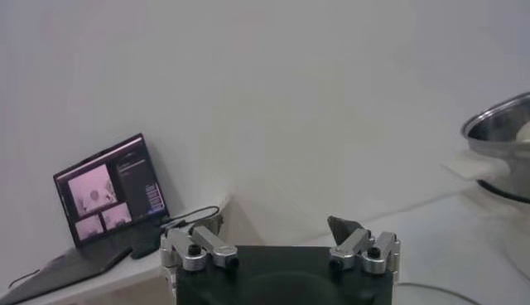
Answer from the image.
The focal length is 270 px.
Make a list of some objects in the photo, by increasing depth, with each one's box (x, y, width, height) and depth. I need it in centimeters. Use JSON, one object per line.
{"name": "metal pot", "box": [461, 92, 69, 110], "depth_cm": 42.7}
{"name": "black laptop", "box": [0, 134, 168, 171], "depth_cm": 80.9}

